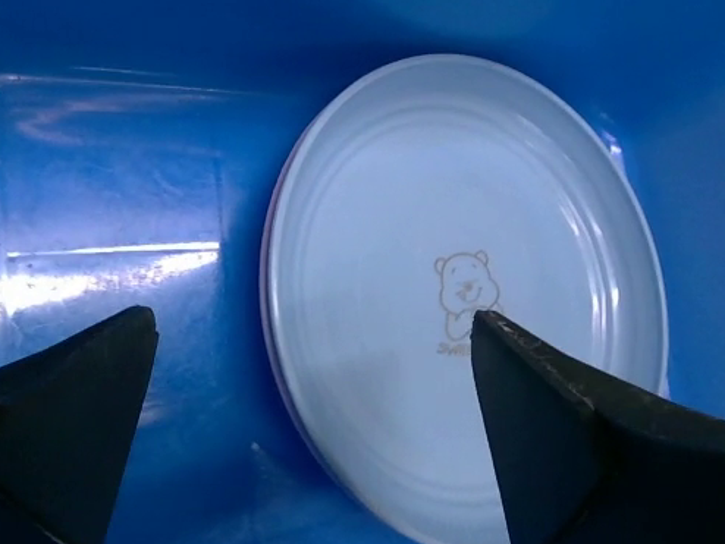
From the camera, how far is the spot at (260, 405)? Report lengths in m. 0.213 m
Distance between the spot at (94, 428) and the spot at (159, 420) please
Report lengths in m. 0.086 m
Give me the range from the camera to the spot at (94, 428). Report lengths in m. 0.113 m
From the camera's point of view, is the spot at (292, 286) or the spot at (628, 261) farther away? the spot at (628, 261)
